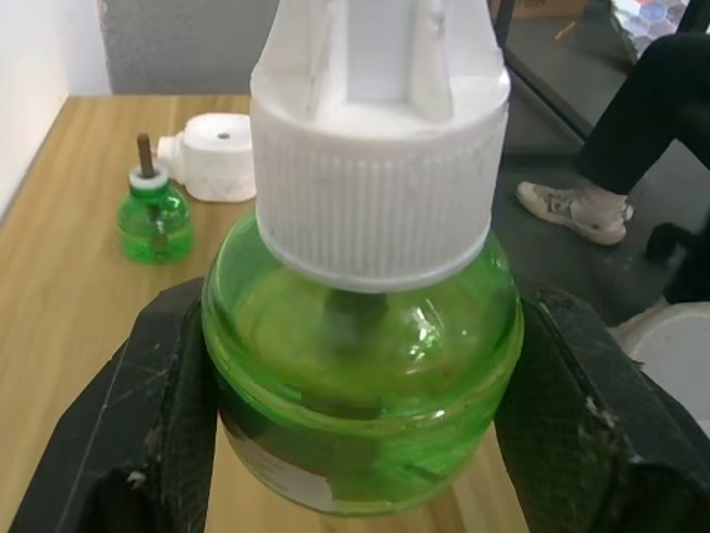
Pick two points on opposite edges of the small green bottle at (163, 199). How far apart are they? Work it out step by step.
Real size ~ 3.4 cm
Opposite edges: (126, 199), (185, 199)
Size in the image = 185 - 126 = 59 px
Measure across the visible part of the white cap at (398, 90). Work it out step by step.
Real size ~ 2.6 cm
Opposite edges: (253, 90), (508, 90)
Size in the image = 508 - 253 = 255 px
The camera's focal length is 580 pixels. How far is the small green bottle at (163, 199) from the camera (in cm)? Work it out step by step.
Depth = focal length * real size / size in the image = 580 * 3.4 / 59 = 33.4 cm
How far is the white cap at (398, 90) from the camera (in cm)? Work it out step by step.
Depth = focal length * real size / size in the image = 580 * 2.6 / 255 = 5.9 cm
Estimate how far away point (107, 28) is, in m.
0.631
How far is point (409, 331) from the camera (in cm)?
6.4
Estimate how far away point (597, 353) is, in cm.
6.6
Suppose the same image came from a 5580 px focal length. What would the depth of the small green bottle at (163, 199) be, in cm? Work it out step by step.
Depth = focal length * real size / size in the image = 5580 * 3.4 / 59 = 321.6 cm
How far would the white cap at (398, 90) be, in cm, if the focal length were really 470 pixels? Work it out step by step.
Depth = focal length * real size / size in the image = 470 * 2.6 / 255 = 4.8 cm
